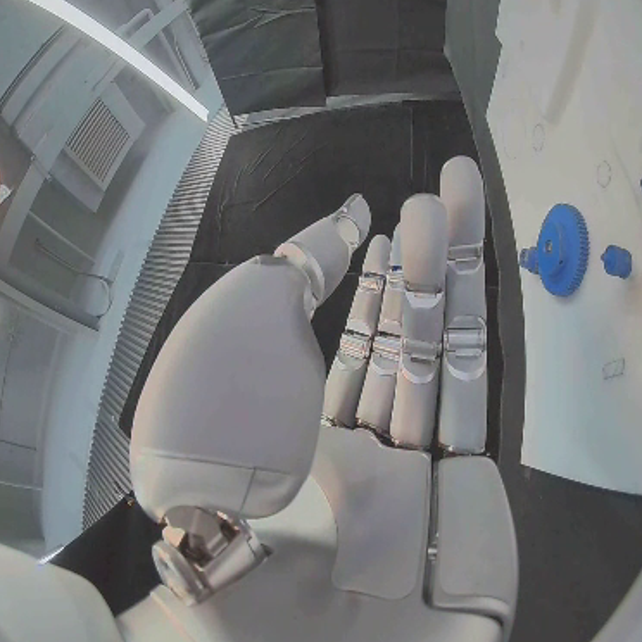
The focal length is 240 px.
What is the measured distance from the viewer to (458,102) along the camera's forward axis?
80.3 cm

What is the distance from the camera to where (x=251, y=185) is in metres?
1.079

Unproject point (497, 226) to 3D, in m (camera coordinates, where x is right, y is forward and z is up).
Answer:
(0.249, 0.265, 0.098)

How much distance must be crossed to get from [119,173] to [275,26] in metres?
1.691

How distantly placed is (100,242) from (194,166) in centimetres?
97.0

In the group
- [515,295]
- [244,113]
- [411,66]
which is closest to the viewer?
[515,295]

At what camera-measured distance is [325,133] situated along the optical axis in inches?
39.44

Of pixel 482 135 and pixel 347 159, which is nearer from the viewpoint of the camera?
pixel 482 135

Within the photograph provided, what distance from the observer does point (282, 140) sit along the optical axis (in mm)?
1089

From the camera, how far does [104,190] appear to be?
1290mm

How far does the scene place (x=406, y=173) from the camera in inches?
32.03

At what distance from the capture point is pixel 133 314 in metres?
1.250

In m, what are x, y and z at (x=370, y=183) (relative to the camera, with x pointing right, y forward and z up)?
(0.200, 0.856, 0.431)

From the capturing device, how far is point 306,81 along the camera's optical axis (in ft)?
3.232

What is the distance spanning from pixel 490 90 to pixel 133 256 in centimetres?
198.3

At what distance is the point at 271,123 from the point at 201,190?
563 millimetres

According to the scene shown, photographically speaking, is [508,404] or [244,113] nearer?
[508,404]
